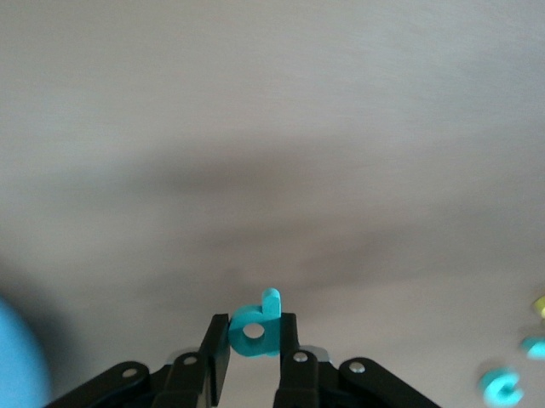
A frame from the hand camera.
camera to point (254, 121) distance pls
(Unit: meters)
Looks like 0.19 m.
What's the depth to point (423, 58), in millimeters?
176 mm from the camera.
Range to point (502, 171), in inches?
Estimated at 7 in.
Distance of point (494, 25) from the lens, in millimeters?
171 mm or so.
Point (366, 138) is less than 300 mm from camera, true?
Yes
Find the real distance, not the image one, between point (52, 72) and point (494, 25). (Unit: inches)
roughly 10 in
